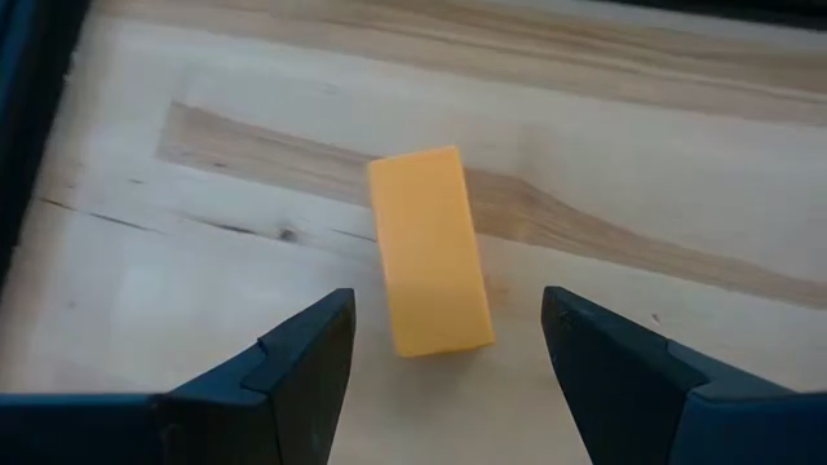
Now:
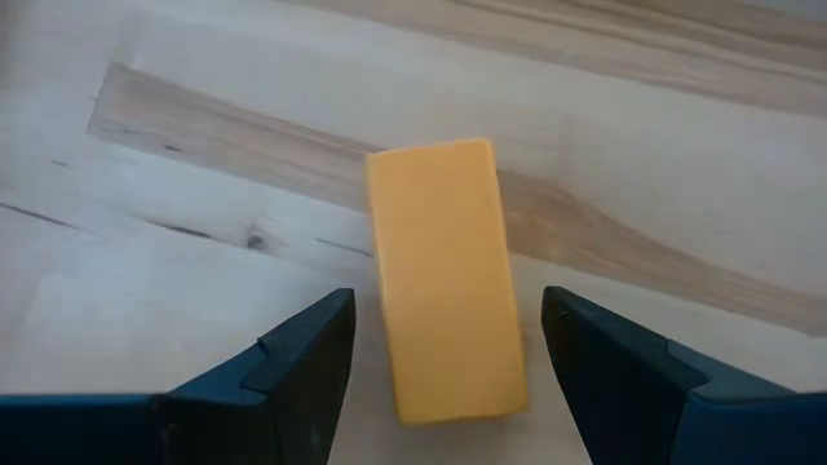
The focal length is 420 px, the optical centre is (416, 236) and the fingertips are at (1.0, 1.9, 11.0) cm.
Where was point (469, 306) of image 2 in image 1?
[446, 274]
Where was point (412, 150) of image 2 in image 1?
[401, 159]
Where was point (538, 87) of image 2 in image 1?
[506, 104]
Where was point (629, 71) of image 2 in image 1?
[581, 88]
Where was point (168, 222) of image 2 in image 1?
[221, 223]
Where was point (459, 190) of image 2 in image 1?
[436, 188]
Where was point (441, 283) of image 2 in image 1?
[425, 258]
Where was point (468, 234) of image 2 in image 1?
[444, 221]
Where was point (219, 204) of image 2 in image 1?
[258, 207]
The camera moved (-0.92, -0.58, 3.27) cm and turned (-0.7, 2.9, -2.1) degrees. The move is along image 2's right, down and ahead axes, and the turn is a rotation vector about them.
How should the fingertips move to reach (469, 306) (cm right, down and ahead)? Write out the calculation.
Same point in image 1: (446, 274)
Lens distortion: small
Without the rotation = (446, 274) rotated by (0.7, -2.9, 2.1) degrees = (423, 269)
Parallax in x = 423 - 469 = -46 px
Pixels from centre = 423 - 416 = 7 px
Depth = (focal length * move right - pixels from centre * move ahead) / parallax = (420 * (-0.92) - 7 * 3.27) / (-46) = (-386.4 - 22.89) / (-46) = -409.29 / (-46) = 8.9 cm
Right of the camera = (x - centre x) * depth / focal length = (469 - 416) * 8.9 / 420 = 1.1 cm
Down from the camera = (y - centre y) * depth / focal length = (306 - 236) * 8.9 / 420 = 1.5 cm
From the fingertips = (right, down, depth) - fingertips = (1.1, 1.5, 8.9) - (1.0, 1.9, 11.0) = (0.1, -0.4, -2.1) cm
Between the fingers? maybe
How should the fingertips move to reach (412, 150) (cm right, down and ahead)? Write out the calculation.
Same point in image 1: (401, 159)
Lens distortion: small
Without the rotation = (401, 159) rotated by (0.7, -2.9, 2.1) degrees = (383, 153)
Parallax in x = 383 - 412 = -29 px
Pixels from centre = 383 - 416 = -33 px
Depth = (focal length * move right - pixels from centre * move ahead) / parallax = (420 * (-0.92) - (-33) * 3.27) / (-29) = (-386.4 - (-107.91)) / (-29) = -278.49 / (-29) = 9.6 cm
Right of the camera = (x - centre x) * depth / focal length = (412 - 416) * 9.6 / 420 = -0.1 cm
Down from the camera = (y - centre y) * depth / focal length = (150 - 236) * 9.6 / 420 = -2.0 cm
From the fingertips = (right, down, depth) - fingertips = (-0.1, -2.0, 9.6) - (1.0, 1.9, 11.0) = (-1.1, -3.9, -1.4) cm
Between the fingers? no
